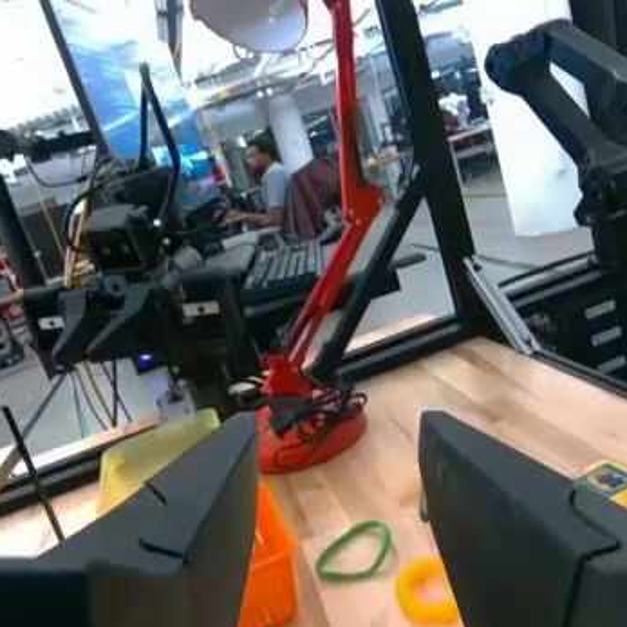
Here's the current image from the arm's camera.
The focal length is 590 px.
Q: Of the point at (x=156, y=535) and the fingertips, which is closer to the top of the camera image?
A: the fingertips
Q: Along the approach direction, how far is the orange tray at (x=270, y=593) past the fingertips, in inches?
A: ~8.0 in
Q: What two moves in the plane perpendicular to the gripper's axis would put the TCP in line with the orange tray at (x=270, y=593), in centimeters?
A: 2.3 cm to the left, then 23.6 cm down
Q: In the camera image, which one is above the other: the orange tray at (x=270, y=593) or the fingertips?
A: the fingertips
